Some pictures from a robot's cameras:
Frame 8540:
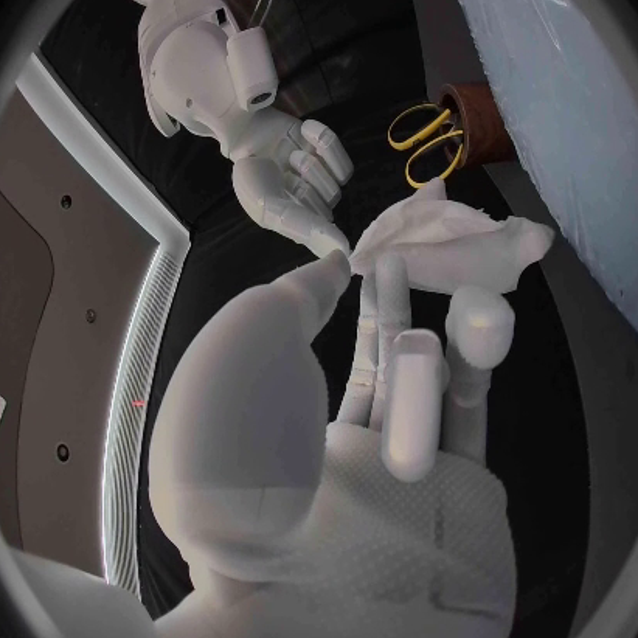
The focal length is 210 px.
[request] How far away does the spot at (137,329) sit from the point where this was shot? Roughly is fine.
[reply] 976mm
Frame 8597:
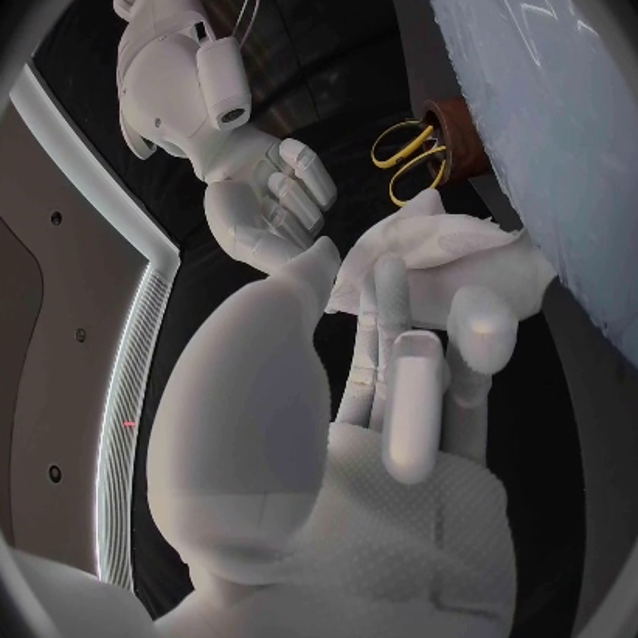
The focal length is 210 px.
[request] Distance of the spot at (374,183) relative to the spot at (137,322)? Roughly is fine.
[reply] 1435mm
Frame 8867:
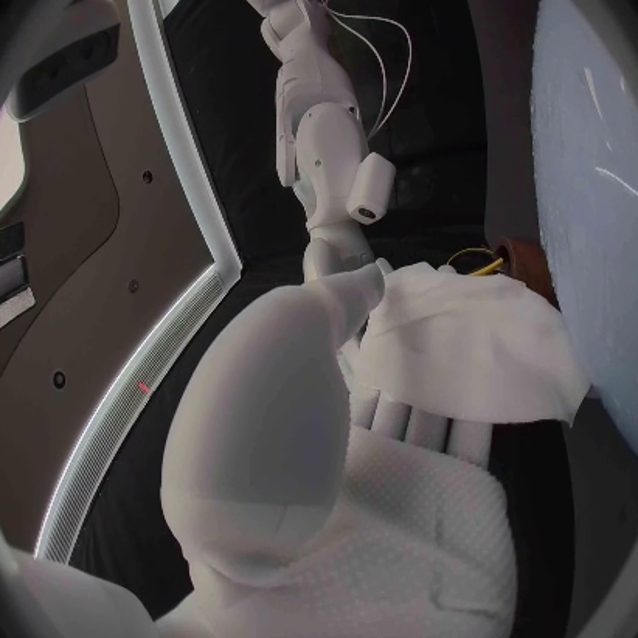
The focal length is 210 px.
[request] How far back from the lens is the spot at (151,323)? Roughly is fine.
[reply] 1011mm
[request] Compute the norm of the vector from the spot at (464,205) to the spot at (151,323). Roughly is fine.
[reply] 1784mm
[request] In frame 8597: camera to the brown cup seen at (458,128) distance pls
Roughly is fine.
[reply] 160mm
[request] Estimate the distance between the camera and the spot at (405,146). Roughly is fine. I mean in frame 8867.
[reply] 814mm
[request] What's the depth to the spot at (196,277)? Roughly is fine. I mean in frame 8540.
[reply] 1167mm
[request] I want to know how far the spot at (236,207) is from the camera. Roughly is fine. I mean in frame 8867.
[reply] 1378mm
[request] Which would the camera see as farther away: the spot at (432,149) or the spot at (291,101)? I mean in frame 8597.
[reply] The spot at (291,101)
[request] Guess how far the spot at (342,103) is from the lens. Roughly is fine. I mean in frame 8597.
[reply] 788mm
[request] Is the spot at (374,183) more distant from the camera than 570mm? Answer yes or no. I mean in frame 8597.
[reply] Yes
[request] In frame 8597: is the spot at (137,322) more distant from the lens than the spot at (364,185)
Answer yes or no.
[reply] Yes
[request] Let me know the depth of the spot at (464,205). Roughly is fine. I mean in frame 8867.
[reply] 842mm
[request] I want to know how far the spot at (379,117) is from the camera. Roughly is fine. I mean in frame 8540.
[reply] 837mm
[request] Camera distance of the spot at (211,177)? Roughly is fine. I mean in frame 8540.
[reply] 1100mm
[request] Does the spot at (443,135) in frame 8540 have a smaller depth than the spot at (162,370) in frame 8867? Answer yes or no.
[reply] Yes
